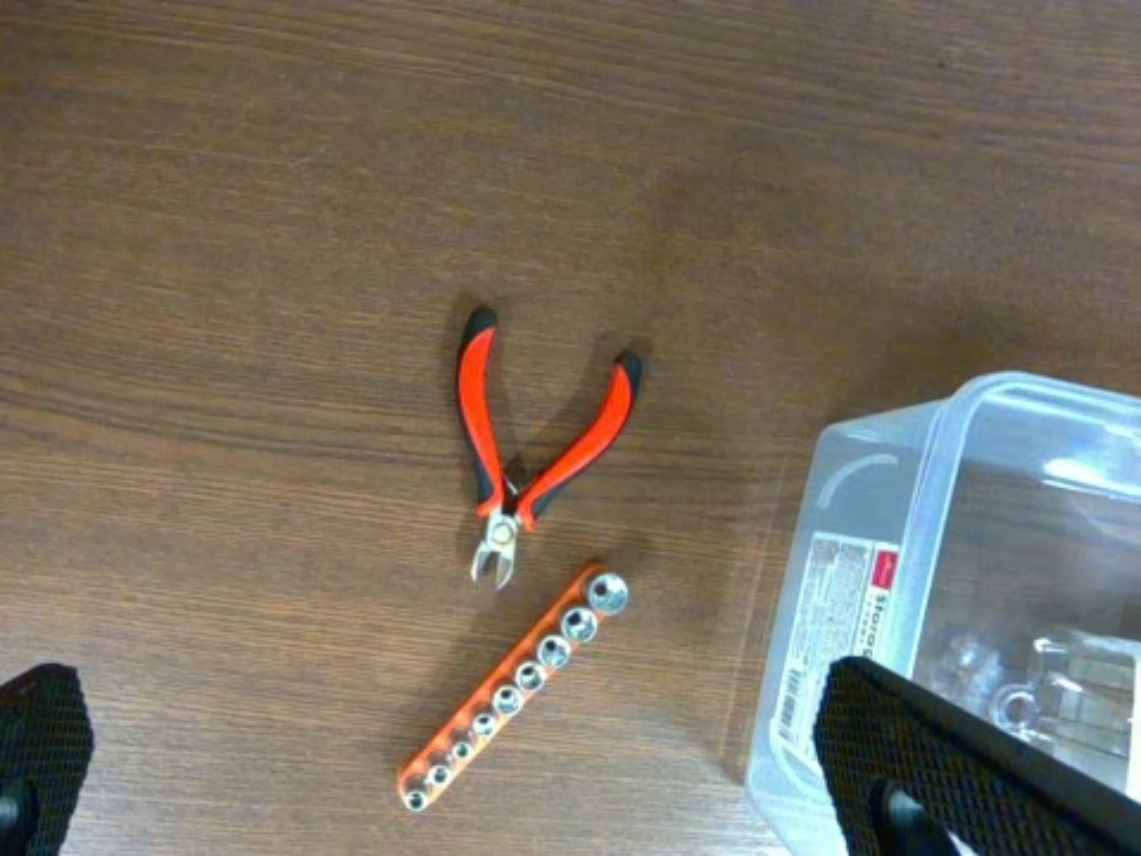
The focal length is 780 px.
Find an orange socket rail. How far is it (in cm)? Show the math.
Pixel: (590, 602)
Edge pixels: (399, 796), (617, 573)
Size in pixels = √((617 - 399)² + (796 - 573)²) = 312 px
Real size ≈ 12.2 cm
Distance from the camera = focal length × real size / size in pixels = 780 × 12.2 / 312 = 30.5 cm
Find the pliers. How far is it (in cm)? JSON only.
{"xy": [512, 507], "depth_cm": 31.0}
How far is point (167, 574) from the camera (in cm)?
31.0
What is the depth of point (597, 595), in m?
0.307
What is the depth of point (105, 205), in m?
0.315
